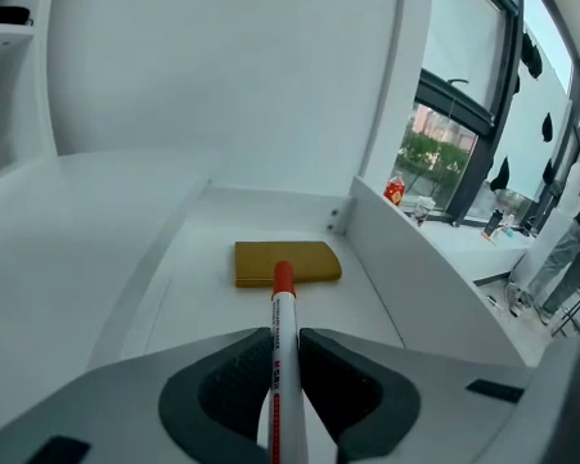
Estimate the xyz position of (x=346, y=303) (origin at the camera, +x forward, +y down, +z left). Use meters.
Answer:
(0.240, 0.094, -0.074)

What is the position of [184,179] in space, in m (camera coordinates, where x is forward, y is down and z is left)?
(0.198, -0.060, 0.119)

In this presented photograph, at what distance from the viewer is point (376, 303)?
9.71 inches

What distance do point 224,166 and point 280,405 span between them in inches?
18.62

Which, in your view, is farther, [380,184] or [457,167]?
[457,167]

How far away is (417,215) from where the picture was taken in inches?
33.91

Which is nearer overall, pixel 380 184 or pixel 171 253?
pixel 171 253

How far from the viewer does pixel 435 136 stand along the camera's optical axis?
0.837m

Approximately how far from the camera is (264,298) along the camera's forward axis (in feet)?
0.744

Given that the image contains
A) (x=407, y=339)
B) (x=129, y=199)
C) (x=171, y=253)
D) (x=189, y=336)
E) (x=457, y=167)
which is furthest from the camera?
(x=457, y=167)

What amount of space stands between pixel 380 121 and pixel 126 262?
57.7 cm

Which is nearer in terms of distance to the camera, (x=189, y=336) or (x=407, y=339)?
(x=189, y=336)

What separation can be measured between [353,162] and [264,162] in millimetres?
249

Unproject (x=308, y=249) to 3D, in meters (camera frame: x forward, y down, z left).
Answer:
(0.294, 0.028, -0.028)

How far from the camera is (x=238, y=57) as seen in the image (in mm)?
317

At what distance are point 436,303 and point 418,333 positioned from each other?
0.043 meters

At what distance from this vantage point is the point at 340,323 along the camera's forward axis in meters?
0.214

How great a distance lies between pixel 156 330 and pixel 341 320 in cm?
20.8

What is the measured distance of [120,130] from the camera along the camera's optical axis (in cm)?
32.9

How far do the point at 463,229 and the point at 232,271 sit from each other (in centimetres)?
154.4

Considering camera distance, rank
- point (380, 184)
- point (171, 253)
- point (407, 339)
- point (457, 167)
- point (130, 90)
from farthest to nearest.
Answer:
point (457, 167) > point (380, 184) > point (130, 90) > point (171, 253) > point (407, 339)

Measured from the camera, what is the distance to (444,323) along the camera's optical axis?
0.491 ft

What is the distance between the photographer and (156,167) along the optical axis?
0.220 m
